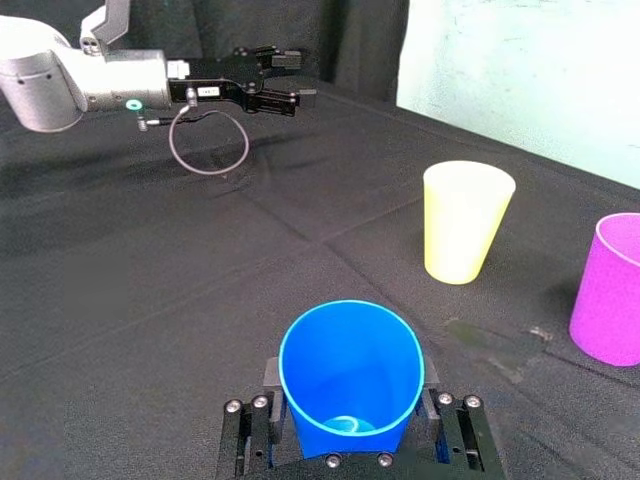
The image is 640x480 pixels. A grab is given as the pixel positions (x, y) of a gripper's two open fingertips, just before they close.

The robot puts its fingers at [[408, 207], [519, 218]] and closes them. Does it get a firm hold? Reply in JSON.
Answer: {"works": true}

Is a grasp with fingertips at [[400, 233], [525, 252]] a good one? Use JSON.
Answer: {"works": false, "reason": "slips"}

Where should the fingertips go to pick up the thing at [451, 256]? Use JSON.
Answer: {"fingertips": [[407, 203], [522, 222]]}

